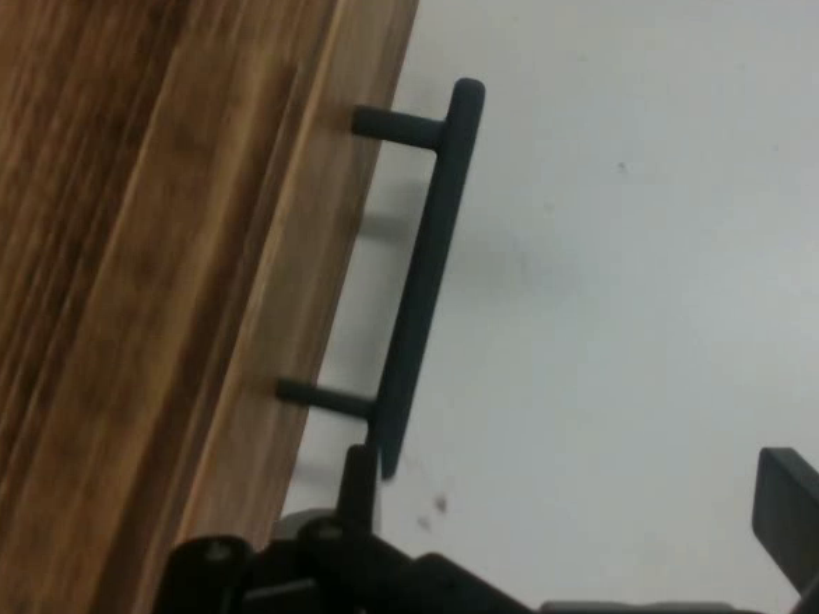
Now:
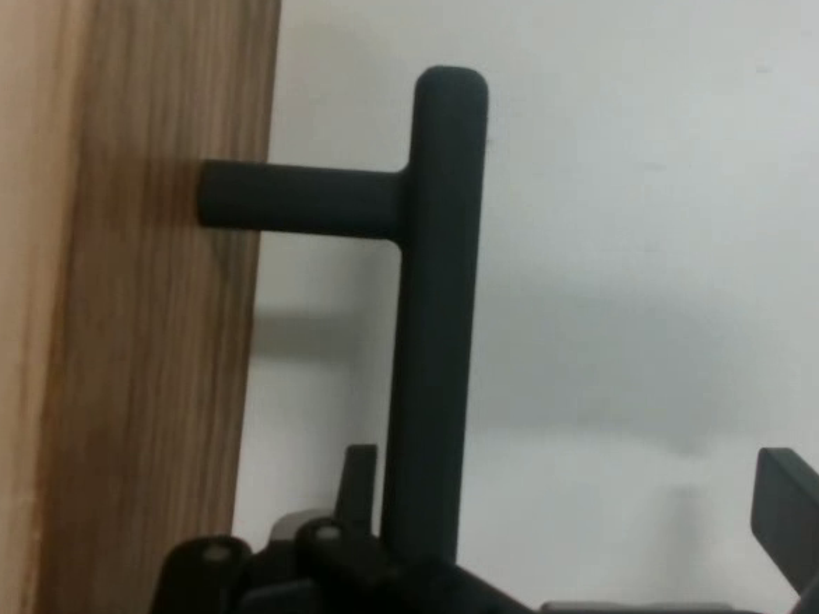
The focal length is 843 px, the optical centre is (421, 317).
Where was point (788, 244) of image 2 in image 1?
[805, 231]
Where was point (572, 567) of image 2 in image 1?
[661, 389]
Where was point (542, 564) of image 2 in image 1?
[644, 385]
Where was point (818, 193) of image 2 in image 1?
out of view
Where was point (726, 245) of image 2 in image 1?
[769, 227]
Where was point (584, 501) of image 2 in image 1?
[672, 354]
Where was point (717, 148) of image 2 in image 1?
[769, 176]
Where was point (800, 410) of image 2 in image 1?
[802, 320]
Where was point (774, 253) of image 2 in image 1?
[796, 235]
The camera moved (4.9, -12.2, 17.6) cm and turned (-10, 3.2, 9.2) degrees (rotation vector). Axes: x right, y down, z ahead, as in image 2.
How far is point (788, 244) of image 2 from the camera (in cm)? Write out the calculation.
In image 1: (805, 231)
Lens distortion: small
Corrected for the turn = (805, 231) rotated by (10, -3.2, -9.2) degrees = (733, 24)
Shift in y = 24 - 244 = -220 px
Pixels from centre = 24 - 317 = -293 px
Depth = (focal length * move down - pixels from centre * move ahead) / shift = (843 * (-12.2) - (-293) * 17.6) / (-220) = (-10284.6 - (-5156.8)) / (-220) = -5127.8 / (-220) = 23.3 cm
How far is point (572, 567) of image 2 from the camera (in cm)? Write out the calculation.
In image 1: (661, 389)
Lens distortion: small
Corrected for the turn = (661, 389) rotated by (10, -3.2, -9.2) degrees = (608, 207)
Shift in y = 207 - 567 = -360 px
Pixels from centre = 207 - 317 = -110 px
Depth = (focal length * move down - pixels from centre * move ahead) / shift = (843 * (-12.2) - (-110) * 17.6) / (-360) = (-10284.6 - (-1936)) / (-360) = -8348.6 / (-360) = 23.2 cm
